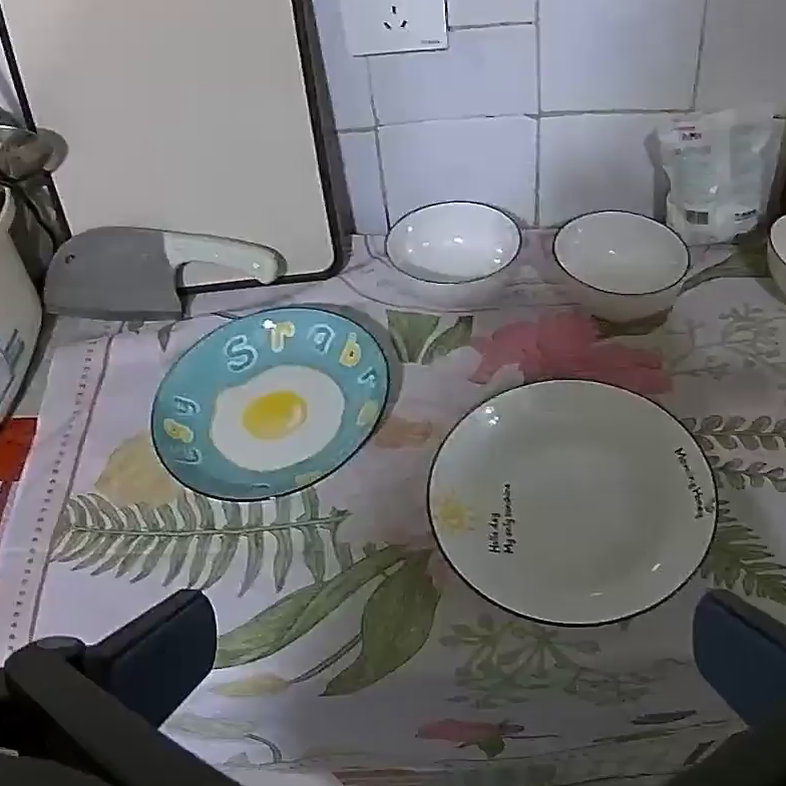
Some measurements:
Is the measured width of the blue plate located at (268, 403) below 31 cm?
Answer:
Yes.
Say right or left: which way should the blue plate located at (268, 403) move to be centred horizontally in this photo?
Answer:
Right.
